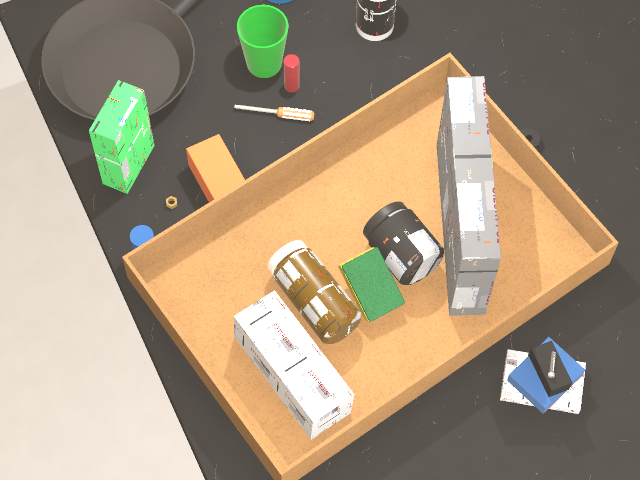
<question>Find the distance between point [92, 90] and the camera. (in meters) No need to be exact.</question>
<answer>The depth is 2.4 meters.</answer>
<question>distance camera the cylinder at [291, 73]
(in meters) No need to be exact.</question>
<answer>That's 2.3 meters.</answer>
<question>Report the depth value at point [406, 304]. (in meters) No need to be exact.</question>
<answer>Looks like 2.2 meters.</answer>
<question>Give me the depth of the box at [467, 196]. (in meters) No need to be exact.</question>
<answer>The box at [467, 196] sits about 2.1 meters away.</answer>
